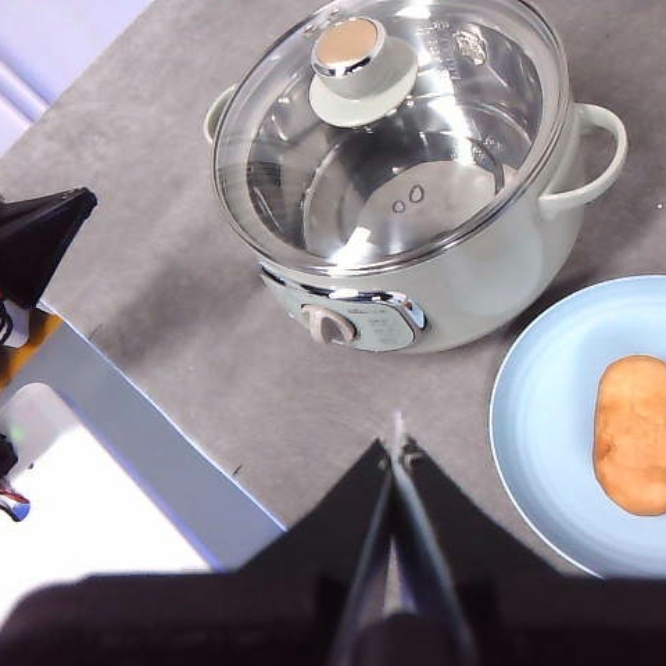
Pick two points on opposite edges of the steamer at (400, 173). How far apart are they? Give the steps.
Real size ≈ 23.0 cm
Edge pixels: (261, 275), (565, 54)
Size in pixels = √((565 − 261)² + (275 − 54)²) = 376 px
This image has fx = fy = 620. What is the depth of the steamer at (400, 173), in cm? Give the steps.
Distance from the camera = focal length × real size / size in pixels = 620 × 23.0 / 376 = 37.9 cm
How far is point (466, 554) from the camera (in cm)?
8.4
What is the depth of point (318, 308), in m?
0.39
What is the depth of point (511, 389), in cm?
42.3
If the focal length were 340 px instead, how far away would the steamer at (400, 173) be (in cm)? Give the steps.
Distance from the camera = focal length × real size / size in pixels = 340 × 23.0 / 376 = 20.8 cm
